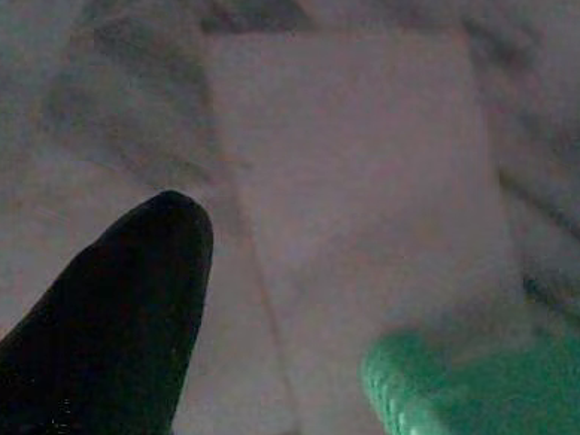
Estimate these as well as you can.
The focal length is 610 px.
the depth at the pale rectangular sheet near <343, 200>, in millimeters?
685
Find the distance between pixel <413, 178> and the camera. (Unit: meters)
0.692
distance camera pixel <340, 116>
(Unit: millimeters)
676
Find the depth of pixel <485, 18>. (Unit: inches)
27.2
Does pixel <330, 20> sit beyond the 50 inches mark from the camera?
No.
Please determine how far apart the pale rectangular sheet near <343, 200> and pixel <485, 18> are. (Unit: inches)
11.0
